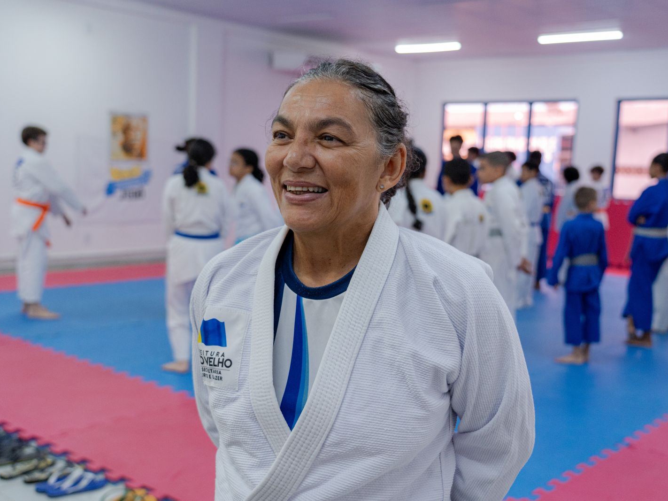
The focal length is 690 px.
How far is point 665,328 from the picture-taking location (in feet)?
23.1

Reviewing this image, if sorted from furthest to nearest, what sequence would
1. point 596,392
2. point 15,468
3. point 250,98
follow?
1. point 250,98
2. point 596,392
3. point 15,468

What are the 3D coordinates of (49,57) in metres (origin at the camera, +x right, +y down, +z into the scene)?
(-3.67, -2.48, 8.96)

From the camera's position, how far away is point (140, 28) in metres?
9.92

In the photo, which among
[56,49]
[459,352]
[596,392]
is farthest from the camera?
[56,49]

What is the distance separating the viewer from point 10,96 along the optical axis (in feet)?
28.3

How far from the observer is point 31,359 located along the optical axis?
5.12 m

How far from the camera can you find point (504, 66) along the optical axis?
13.4 metres

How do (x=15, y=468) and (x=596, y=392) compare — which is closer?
(x=15, y=468)

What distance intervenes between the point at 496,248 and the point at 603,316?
2.76m

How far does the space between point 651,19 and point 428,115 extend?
18.5 ft

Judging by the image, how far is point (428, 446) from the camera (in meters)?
1.36

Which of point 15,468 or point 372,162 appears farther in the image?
point 15,468

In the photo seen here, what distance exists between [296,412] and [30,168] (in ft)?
19.4

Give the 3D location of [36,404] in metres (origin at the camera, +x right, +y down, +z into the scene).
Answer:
(-1.80, 0.93, 4.20)

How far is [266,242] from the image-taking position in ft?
5.04

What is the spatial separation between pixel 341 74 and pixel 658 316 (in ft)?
21.8

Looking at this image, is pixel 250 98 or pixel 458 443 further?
pixel 250 98

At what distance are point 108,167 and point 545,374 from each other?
22.7ft

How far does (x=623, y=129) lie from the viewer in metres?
12.5

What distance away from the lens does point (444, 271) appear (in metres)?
1.34

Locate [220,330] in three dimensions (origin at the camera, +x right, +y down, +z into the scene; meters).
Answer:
(-0.24, 0.17, 1.44)

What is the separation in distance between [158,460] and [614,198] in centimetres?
1101
